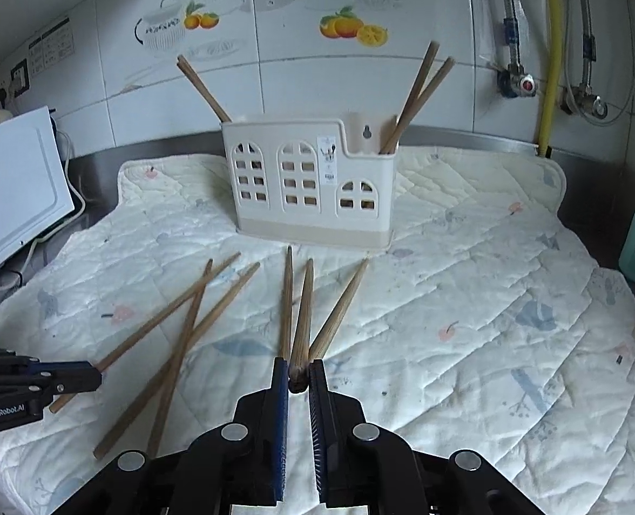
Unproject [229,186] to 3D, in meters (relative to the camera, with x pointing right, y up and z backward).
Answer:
(-0.145, 0.121, -0.537)

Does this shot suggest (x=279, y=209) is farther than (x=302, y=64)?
No

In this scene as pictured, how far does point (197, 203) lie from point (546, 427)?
1.778 ft

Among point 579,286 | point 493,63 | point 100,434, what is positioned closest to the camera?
point 100,434

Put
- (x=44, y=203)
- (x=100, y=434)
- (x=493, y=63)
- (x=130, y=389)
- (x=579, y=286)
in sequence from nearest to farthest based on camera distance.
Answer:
(x=100, y=434)
(x=130, y=389)
(x=579, y=286)
(x=493, y=63)
(x=44, y=203)

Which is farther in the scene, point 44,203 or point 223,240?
point 44,203

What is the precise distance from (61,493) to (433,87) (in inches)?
15.51

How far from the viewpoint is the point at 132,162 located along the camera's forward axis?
535mm

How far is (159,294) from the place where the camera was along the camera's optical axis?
1.001 feet

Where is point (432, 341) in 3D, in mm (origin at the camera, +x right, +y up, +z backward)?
(89, -63, -239)

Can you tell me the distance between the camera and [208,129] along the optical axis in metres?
0.529

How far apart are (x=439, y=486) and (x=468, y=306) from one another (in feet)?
0.787

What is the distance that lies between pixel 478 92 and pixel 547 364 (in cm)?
40.3

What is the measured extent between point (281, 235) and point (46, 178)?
1.674 feet

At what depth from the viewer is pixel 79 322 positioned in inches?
10.51

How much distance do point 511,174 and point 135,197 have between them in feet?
2.142

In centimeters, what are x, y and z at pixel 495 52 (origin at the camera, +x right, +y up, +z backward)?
(27.3, 31.5, -38.0)

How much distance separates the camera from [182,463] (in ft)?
0.188

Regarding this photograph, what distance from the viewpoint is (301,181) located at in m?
0.346

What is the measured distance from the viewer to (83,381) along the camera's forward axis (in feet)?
0.574

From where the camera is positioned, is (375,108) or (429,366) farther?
(375,108)

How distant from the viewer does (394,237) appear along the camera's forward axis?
387 mm

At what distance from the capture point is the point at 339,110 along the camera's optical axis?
1.577ft
